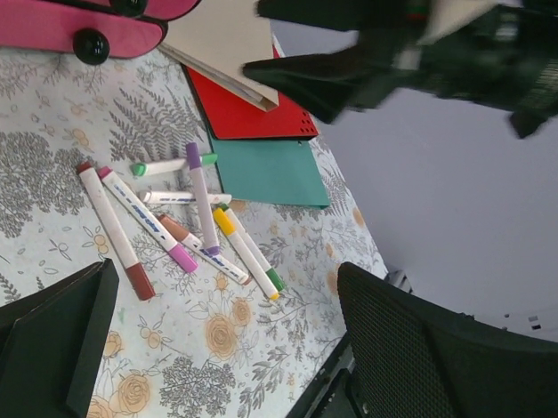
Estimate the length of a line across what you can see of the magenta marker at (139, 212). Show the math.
True size ~ 12.4 cm
Opposite edges: (100, 169), (194, 271)
Size in pixels = sqrt((194 - 100)**2 + (271 - 169)**2) = 139 px
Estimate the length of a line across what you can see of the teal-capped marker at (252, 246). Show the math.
True size ~ 12.2 cm
Opposite edges: (223, 204), (282, 289)
Size in pixels = sqrt((282 - 223)**2 + (289 - 204)**2) = 103 px
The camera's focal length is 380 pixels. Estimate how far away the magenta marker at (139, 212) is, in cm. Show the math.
Distance from the camera = focal length * true size / size in pixels = 380 * 12.4 / 139 = 33.9 cm
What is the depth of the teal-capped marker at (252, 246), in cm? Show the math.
Distance from the camera = focal length * true size / size in pixels = 380 * 12.2 / 103 = 45.0 cm
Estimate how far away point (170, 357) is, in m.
0.313
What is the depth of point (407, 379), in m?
0.089
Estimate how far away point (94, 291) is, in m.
0.126
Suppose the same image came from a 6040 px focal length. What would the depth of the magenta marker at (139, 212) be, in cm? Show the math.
Distance from the camera = focal length * true size / size in pixels = 6040 * 12.4 / 139 = 538.8 cm
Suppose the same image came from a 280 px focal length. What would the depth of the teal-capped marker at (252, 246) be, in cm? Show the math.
Distance from the camera = focal length * true size / size in pixels = 280 * 12.2 / 103 = 33.2 cm
